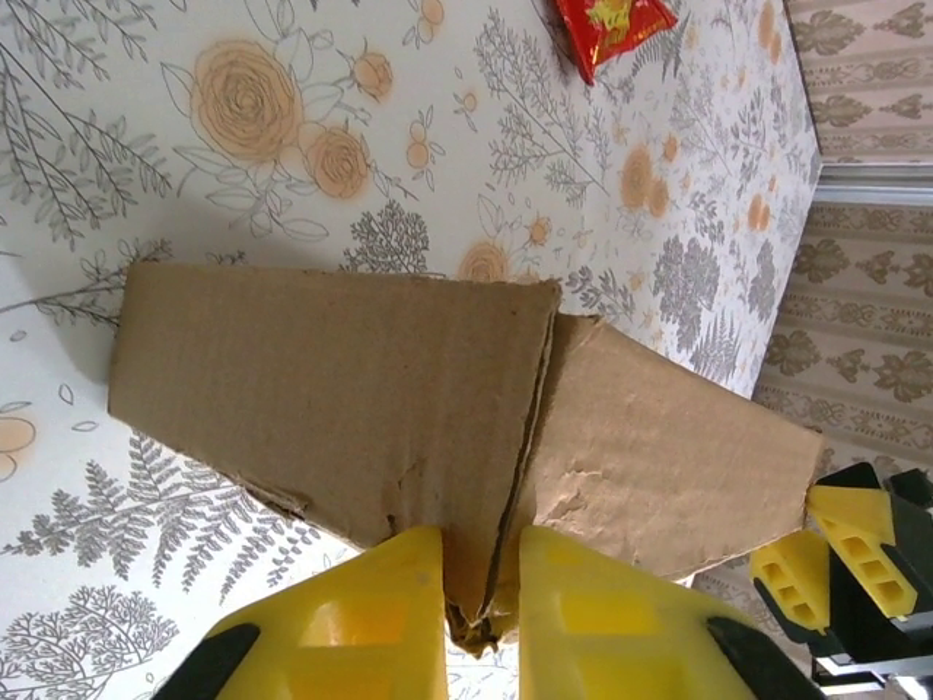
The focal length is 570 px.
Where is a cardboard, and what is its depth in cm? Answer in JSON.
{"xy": [371, 401], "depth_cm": 10.1}
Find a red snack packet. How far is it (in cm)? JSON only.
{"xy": [607, 28], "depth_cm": 30.4}
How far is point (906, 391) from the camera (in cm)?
71.4
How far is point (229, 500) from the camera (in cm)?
22.4
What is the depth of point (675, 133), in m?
0.44
